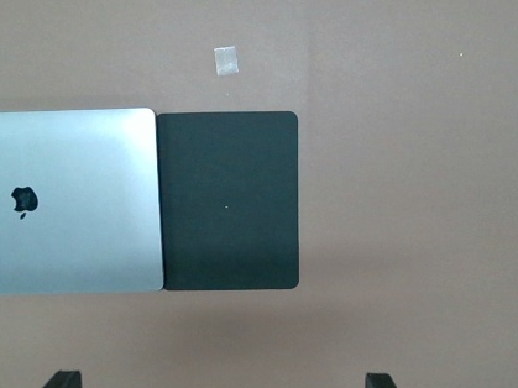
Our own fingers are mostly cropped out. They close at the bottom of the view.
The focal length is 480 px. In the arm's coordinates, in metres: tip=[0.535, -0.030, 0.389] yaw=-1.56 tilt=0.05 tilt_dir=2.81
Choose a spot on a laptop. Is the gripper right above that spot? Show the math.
Laptop: at (32, 200)
Going straight down, the gripper lands at: (251, 211)
Error right in the picture ≈ -0.241 m
Error up in the picture ≈ 0.020 m
Picture right, in the arm's axes = (cos(yaw), sin(yaw)) = (cos(-1.56), sin(-1.56)) = (0.011, -1.000)
Picture up, in the arm's axes = (-sin(yaw), cos(yaw)) = (1.000, 0.011)
Move = error right × picture right + error up × picture up = -0.241 × (0.011, -1.000) + 0.020 × (1.000, 0.011) = (0.017, 0.241) m
Target = tip + move = (0.535, -0.030) + (0.017, 0.241) = (0.552, 0.211) m
Distance to move = √(0.017² + 0.241²) = 0.242 m
Lined up (within 0.02 m)? 0.242 ≥ 0.02, so no
